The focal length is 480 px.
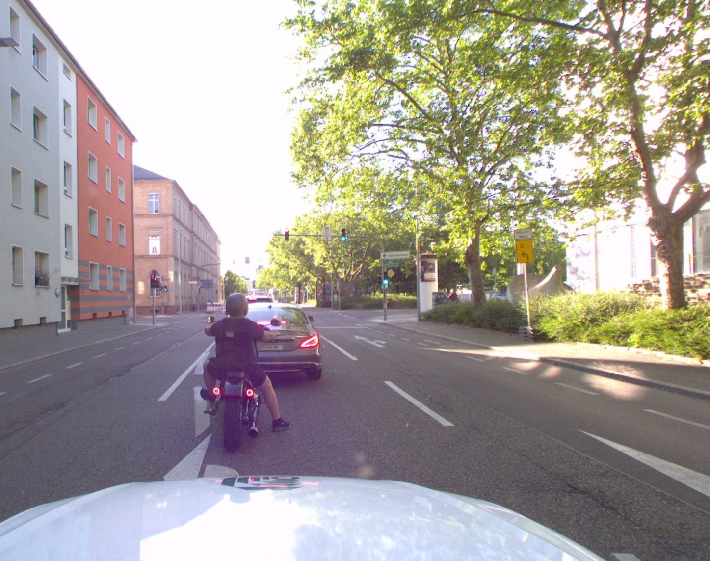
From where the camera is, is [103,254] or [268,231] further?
[268,231]

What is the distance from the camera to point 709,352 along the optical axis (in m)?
11.1

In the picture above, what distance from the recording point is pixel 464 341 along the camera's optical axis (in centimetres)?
1711

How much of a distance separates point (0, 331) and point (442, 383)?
13940 mm

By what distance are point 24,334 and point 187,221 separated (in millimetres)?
42659

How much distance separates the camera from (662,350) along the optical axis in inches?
478

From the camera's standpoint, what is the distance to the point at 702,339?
11.2 m

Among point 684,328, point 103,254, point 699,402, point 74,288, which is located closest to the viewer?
point 699,402

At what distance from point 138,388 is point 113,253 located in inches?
808

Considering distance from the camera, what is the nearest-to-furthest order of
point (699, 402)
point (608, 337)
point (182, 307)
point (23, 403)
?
1. point (23, 403)
2. point (699, 402)
3. point (608, 337)
4. point (182, 307)

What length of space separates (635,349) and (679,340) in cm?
126

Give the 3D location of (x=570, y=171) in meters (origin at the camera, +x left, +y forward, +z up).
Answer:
(-7.44, 19.50, 3.87)

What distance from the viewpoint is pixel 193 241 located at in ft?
191

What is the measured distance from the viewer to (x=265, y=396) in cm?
484

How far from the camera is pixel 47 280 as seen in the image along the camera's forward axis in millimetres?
16764

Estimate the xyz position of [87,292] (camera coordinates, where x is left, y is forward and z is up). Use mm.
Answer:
(13042, 20966, -569)

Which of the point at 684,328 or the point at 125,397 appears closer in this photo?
the point at 125,397

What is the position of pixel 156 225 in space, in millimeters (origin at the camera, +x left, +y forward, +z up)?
(20423, 45552, 5635)

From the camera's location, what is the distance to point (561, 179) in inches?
779

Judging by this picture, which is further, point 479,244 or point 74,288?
point 479,244

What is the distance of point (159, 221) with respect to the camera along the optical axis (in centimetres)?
4567

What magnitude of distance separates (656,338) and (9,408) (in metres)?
13.1

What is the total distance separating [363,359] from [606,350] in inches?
230
